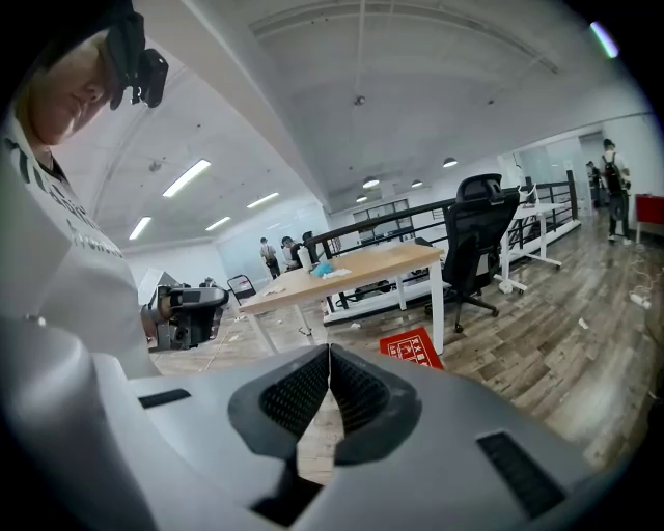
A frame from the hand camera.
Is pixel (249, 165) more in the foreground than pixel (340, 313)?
No.
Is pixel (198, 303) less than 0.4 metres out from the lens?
Yes.
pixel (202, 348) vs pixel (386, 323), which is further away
Pixel (202, 348).
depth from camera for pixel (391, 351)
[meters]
Approximately 0.54 metres.
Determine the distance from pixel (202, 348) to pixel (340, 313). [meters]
Approximately 2.37 metres.
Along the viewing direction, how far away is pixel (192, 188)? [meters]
Approximately 3.15 metres.
